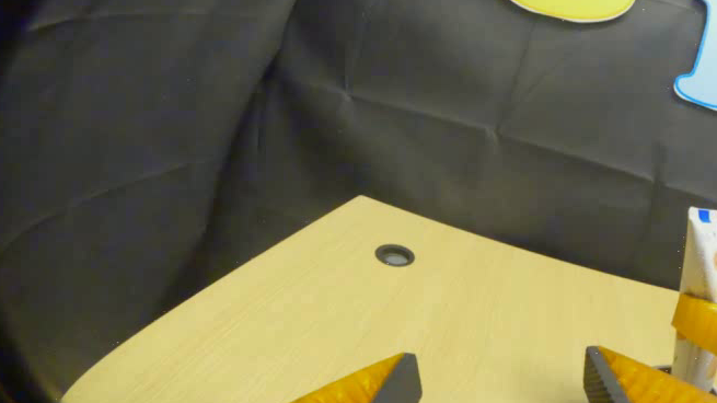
Identify whichever of the surface at <277, 379> and the surface at <615, 144> lies farther from the camera.
surface at <615, 144>
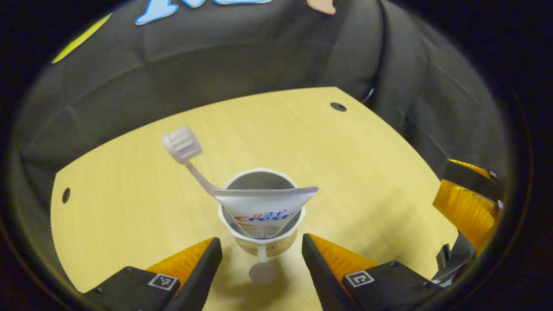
Identify whichever of the surface at <198, 73> and the surface at <293, 173> lies farther from the camera.
surface at <198, 73>
